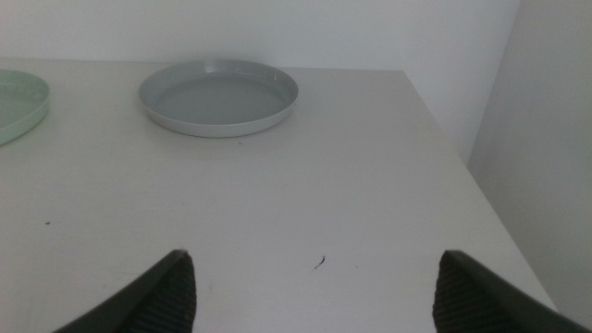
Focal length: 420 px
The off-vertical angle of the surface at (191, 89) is 89 degrees.
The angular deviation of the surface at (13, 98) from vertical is 90 degrees.
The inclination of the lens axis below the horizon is 35 degrees.
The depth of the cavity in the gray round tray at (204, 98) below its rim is 0.02 meters.
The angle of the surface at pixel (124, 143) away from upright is 90 degrees.
